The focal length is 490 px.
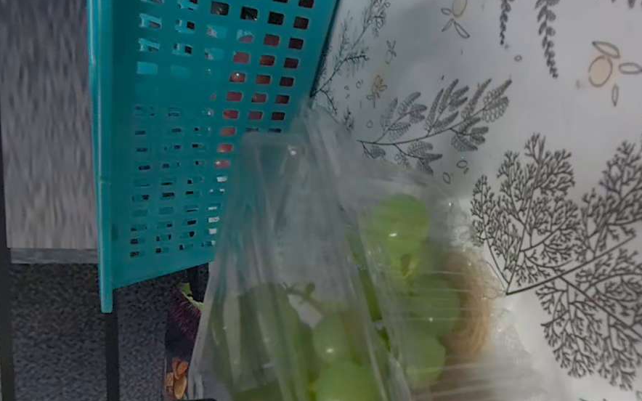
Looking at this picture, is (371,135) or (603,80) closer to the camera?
(603,80)

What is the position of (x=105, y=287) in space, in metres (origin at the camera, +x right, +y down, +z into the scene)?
(-0.120, 0.050, 0.321)

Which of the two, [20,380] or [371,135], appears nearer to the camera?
[371,135]

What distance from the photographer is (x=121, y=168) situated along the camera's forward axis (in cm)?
28.9

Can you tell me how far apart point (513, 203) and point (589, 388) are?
0.059 m

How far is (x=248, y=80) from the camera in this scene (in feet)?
0.947

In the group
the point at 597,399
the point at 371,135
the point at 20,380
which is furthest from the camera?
the point at 20,380

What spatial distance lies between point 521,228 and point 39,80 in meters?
0.601

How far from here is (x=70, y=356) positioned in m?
0.621

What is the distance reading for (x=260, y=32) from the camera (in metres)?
0.274

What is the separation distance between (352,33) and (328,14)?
0.072ft

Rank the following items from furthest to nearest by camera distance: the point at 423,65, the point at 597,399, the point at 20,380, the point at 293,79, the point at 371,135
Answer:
the point at 20,380 → the point at 293,79 → the point at 371,135 → the point at 423,65 → the point at 597,399

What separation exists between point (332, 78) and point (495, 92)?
0.141 meters

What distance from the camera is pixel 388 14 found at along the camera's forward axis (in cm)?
23.4

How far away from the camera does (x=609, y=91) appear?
0.394 ft

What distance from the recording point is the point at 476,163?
0.169 m

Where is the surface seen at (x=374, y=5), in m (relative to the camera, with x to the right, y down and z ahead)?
(0.028, -0.083, 0.246)

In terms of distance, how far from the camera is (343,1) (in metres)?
0.278

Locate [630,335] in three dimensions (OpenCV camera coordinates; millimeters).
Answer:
(78, 31, 107)

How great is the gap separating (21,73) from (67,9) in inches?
3.14

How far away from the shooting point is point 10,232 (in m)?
0.609

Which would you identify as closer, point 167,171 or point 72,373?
point 167,171

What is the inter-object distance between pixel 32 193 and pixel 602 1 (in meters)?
0.617
